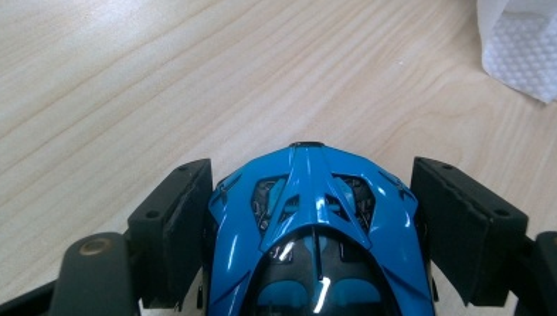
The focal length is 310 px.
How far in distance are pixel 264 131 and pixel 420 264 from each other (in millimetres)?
77

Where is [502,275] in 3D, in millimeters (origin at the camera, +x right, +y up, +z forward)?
(49, -26, 66)

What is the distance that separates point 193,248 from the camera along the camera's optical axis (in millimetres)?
80

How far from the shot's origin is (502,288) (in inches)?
2.64

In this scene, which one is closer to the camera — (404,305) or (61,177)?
(404,305)

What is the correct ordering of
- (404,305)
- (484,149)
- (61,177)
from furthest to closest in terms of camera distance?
(484,149) > (61,177) > (404,305)

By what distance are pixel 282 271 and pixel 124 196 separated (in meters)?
0.07

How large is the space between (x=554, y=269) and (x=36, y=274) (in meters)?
0.14

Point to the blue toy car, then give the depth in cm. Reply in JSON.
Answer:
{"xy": [315, 237], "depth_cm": 7.5}

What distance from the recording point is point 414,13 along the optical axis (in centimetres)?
16.3

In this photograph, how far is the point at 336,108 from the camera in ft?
0.45

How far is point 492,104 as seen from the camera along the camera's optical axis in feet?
0.48

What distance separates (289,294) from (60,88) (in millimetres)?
124

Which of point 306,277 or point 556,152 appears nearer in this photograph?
point 306,277

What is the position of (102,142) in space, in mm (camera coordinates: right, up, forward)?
(-68, 6, 120)

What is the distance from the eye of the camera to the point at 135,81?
0.13m

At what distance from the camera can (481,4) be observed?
5.88 inches

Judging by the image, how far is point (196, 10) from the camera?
149mm
